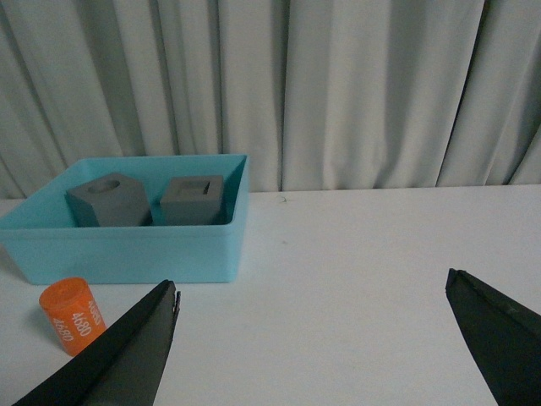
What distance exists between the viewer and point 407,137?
641mm

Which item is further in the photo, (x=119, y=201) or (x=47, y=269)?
(x=119, y=201)

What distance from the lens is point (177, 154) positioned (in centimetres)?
66.1

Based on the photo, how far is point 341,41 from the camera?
21.13 inches

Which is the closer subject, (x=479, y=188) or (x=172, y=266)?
(x=172, y=266)

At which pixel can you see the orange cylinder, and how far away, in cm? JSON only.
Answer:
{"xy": [72, 315], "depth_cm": 34.6}

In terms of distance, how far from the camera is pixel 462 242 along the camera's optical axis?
0.544m

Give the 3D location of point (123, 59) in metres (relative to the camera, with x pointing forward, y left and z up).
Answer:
(0.568, 0.250, 0.251)

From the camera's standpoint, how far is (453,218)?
0.600 m

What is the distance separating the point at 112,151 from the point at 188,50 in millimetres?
254

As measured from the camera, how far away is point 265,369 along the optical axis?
362mm

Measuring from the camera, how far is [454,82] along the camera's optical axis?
22.76 inches

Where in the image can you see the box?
[128, 255]

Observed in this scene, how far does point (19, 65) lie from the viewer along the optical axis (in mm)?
569

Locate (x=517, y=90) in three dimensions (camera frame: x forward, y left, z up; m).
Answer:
(0.580, -0.430, 0.202)

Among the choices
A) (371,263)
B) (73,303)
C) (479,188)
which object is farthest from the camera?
(479,188)

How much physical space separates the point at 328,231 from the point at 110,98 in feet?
1.506

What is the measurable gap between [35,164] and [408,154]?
0.747m

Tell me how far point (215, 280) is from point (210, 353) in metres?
0.112
